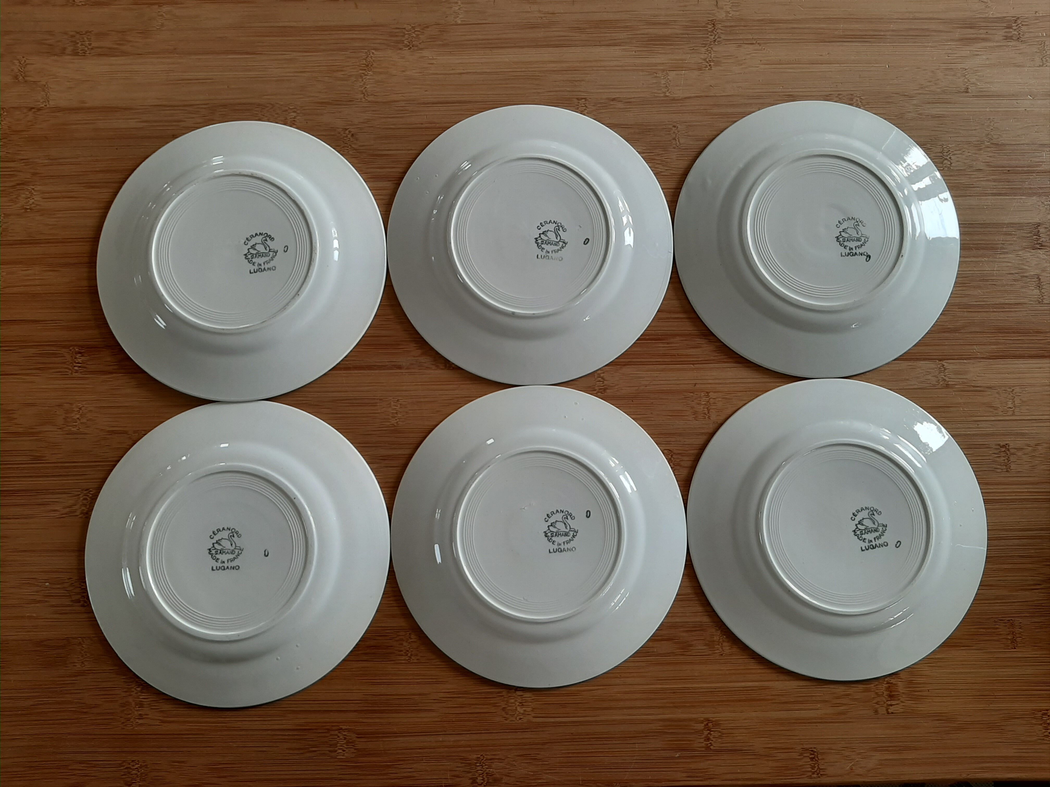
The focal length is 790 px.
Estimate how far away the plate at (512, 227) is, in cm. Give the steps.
Edges: (387, 243), (673, 243)
True size ≈ 19.6 cm
Size in pixels = 673 − 387 = 286 px
Depth = focal length × true size ÷ size in pixels = 790 × 19.6 ÷ 286 = 54.1 cm
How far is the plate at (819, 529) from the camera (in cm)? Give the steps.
Edges: (687, 529), (987, 531)
True size ≈ 19.8 cm
Size in pixels = √((987 − 687)² + (531 − 529)²) = 300 px
Depth = focal length × true size ÷ size in pixels = 790 × 19.8 ÷ 300 = 52.1 cm
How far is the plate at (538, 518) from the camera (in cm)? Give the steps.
Edges: (538, 385), (538, 688)
True size ≈ 19.9 cm
Size in pixels = 688 − 385 = 303 px
Depth = focal length × true size ÷ size in pixels = 790 × 19.9 ÷ 303 = 51.9 cm
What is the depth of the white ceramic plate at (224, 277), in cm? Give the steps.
Edges: (96, 260), (387, 260)
True size ≈ 19.8 cm
Size in pixels = 387 − 96 = 291 px
Depth = focal length × true size ÷ size in pixels = 790 × 19.8 ÷ 291 = 53.8 cm
